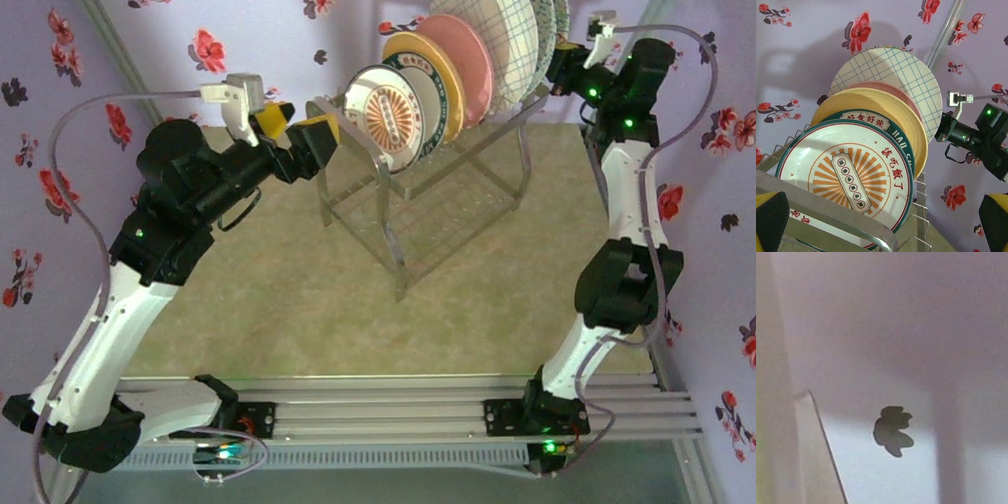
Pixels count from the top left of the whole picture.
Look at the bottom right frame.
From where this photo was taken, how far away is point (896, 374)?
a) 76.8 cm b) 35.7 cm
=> b) 35.7 cm
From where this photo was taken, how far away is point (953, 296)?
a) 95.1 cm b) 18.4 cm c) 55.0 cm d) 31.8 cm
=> d) 31.8 cm
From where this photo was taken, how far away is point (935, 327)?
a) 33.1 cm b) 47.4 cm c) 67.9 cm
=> a) 33.1 cm
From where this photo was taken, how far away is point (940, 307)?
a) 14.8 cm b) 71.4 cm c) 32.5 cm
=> c) 32.5 cm
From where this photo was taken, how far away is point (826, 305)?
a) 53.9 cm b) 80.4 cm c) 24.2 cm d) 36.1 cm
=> d) 36.1 cm
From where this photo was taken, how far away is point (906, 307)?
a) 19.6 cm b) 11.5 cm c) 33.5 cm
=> c) 33.5 cm
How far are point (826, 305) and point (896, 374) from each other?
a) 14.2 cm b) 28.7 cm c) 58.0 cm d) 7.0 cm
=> d) 7.0 cm
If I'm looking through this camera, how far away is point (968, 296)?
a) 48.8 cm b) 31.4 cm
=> b) 31.4 cm
